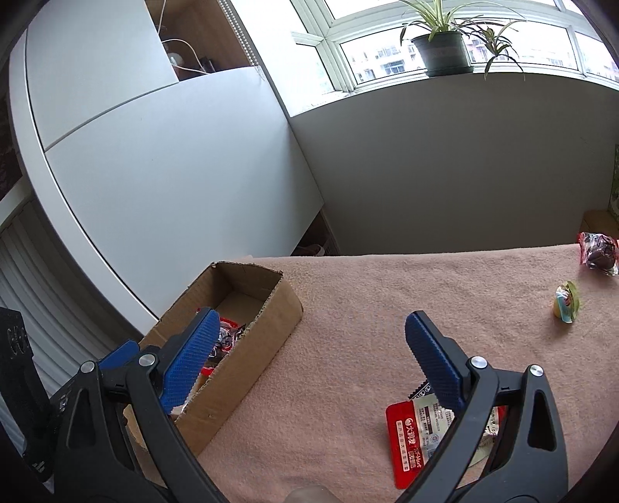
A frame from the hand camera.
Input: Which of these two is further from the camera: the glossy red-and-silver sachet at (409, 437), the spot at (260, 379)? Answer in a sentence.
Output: The farther one is the spot at (260, 379).
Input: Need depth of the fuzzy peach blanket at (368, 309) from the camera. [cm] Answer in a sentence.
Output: That's 24.9 cm.
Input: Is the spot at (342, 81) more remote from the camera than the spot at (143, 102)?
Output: yes
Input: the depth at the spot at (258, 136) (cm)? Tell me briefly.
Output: About 56.1 cm from the camera.
